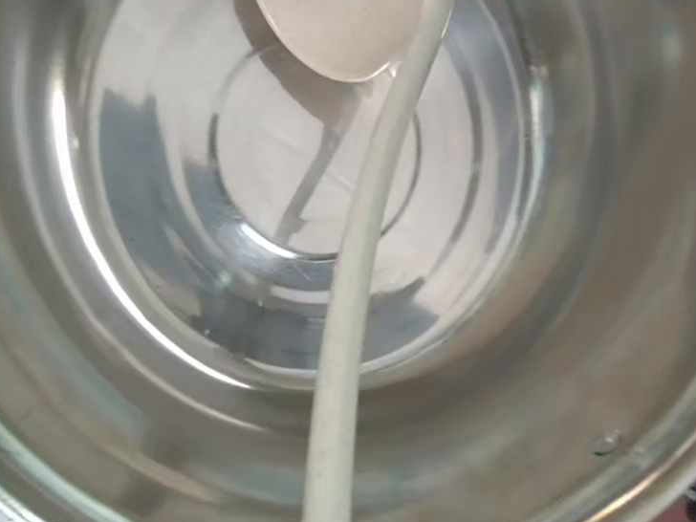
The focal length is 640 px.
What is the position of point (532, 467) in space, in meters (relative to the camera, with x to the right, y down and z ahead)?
(0.057, 0.060, 0.197)

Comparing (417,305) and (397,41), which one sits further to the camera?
(417,305)

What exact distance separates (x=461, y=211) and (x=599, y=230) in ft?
0.201

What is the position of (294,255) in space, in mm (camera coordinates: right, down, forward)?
(-23, -1, 272)

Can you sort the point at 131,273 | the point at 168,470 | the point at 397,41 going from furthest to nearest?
1. the point at 131,273
2. the point at 397,41
3. the point at 168,470

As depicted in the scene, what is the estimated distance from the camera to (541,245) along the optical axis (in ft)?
0.872

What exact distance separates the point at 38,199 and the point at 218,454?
105 millimetres

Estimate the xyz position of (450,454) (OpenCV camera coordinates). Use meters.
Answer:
(0.034, 0.062, 0.215)

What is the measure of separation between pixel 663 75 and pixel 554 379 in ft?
0.323

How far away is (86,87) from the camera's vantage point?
0.254 meters

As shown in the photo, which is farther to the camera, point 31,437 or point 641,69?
point 641,69

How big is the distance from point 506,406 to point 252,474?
9.1 cm

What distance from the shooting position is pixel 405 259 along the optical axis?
0.279 meters

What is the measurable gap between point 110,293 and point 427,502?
0.475 feet

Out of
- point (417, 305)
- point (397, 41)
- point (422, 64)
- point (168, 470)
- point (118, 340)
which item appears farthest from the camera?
point (417, 305)

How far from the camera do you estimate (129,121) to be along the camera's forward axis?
0.853ft

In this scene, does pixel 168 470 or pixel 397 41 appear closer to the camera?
pixel 168 470

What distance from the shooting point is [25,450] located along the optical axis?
0.508 feet

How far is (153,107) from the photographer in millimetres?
262

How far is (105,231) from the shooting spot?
25.6cm

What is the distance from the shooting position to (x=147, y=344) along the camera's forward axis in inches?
9.79

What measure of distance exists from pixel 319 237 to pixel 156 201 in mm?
68

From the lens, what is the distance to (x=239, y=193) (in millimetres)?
269
